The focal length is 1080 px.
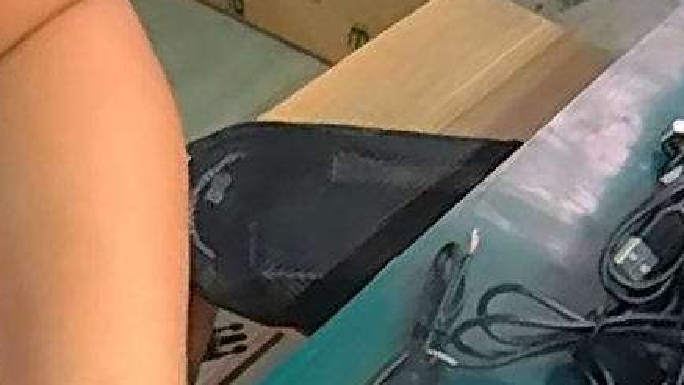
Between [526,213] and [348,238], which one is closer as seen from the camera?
[526,213]

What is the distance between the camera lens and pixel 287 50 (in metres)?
1.580

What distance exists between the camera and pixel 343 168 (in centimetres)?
64.7

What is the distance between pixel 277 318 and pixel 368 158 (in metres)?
0.114

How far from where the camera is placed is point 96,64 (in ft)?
1.151

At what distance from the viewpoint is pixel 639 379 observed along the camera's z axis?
0.352 meters

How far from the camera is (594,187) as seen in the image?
17.33 inches

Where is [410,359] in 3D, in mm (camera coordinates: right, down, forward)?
(23, 56, 359)

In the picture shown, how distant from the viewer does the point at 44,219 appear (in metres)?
0.316

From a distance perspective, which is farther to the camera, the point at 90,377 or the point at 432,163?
the point at 432,163

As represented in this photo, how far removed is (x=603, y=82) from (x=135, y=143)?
0.761 ft

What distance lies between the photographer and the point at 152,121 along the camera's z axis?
1.144 ft

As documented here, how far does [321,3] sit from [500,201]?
1122 mm

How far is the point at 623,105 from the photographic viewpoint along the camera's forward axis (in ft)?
1.541

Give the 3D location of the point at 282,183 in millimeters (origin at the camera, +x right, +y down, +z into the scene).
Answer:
(-35, -5, 637)

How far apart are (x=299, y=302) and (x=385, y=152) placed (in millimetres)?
111

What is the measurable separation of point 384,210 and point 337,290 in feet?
0.198

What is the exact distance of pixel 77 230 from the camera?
30.8cm

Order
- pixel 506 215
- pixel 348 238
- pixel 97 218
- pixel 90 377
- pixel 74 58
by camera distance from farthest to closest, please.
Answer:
pixel 348 238 → pixel 506 215 → pixel 74 58 → pixel 97 218 → pixel 90 377

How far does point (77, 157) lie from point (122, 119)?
22mm

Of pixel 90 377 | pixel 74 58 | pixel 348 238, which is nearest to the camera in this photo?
pixel 90 377

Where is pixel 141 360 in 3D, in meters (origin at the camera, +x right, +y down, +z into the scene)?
(-0.053, 0.044, 0.279)
